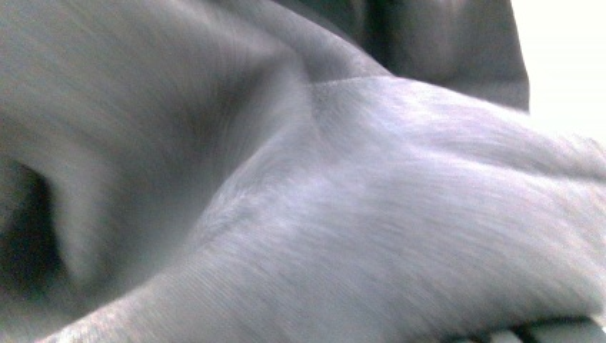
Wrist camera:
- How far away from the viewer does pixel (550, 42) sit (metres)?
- Close to 0.301 m.
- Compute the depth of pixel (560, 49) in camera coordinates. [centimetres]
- Estimated at 29.0 cm.
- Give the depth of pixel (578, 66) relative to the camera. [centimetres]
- Close to 26.8 cm.
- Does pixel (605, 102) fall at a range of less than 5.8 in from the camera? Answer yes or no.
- No.
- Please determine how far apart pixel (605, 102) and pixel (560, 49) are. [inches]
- Best guess: 3.3 in.
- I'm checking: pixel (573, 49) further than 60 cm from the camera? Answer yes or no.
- No.
